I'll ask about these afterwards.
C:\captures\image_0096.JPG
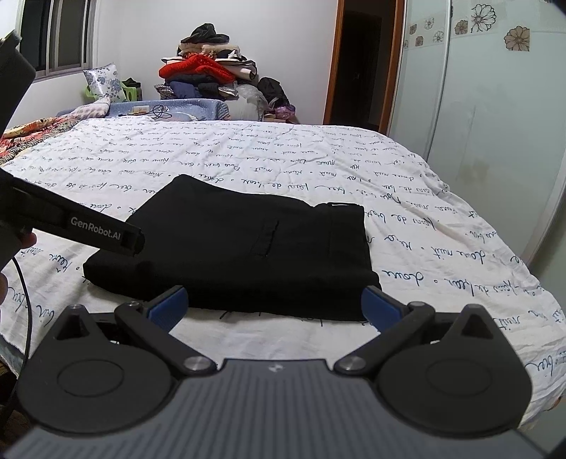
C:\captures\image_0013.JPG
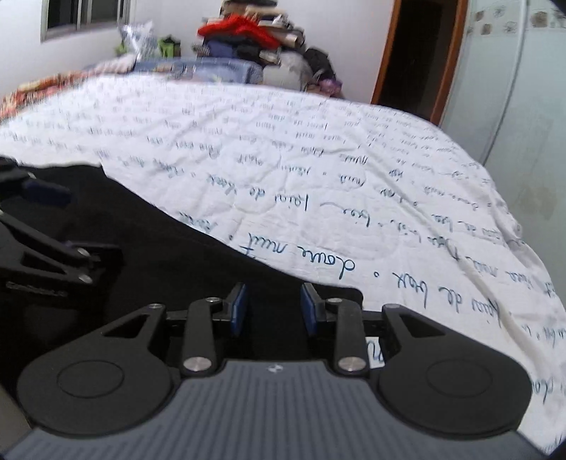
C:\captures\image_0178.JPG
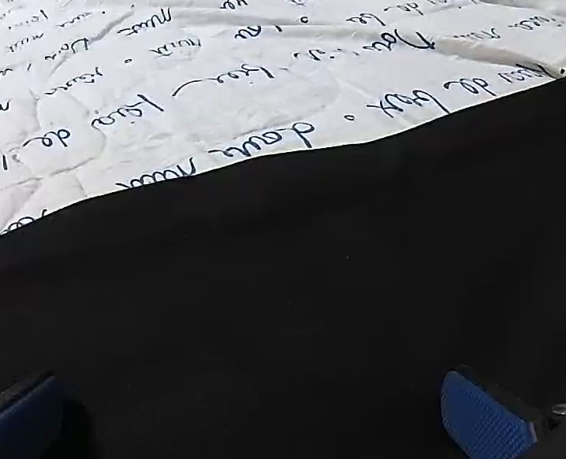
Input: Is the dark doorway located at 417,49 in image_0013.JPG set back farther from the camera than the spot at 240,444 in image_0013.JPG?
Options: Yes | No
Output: Yes
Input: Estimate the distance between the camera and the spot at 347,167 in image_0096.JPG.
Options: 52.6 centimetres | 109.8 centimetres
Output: 52.6 centimetres
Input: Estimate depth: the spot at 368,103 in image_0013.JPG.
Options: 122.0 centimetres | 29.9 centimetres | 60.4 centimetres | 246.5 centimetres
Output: 246.5 centimetres
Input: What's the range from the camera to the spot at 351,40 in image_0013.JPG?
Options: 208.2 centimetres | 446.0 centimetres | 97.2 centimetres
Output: 208.2 centimetres
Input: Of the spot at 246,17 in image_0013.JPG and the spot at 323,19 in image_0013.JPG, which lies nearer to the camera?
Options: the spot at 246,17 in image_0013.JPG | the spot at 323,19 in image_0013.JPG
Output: the spot at 246,17 in image_0013.JPG
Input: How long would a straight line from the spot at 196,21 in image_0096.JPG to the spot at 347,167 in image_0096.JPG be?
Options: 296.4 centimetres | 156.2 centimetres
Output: 296.4 centimetres
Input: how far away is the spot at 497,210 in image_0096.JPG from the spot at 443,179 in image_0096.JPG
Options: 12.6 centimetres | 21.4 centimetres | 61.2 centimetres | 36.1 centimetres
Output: 36.1 centimetres
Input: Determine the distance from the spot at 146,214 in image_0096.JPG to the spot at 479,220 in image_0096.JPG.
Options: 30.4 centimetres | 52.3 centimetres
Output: 52.3 centimetres
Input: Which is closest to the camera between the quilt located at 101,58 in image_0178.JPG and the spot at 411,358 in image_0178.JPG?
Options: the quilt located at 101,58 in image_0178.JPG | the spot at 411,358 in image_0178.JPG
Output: the spot at 411,358 in image_0178.JPG
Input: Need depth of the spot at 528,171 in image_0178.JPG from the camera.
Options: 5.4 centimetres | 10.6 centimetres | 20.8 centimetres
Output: 20.8 centimetres
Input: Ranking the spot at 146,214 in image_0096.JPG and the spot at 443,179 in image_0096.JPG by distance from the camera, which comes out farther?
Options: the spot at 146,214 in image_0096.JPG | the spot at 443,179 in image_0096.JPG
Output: the spot at 443,179 in image_0096.JPG
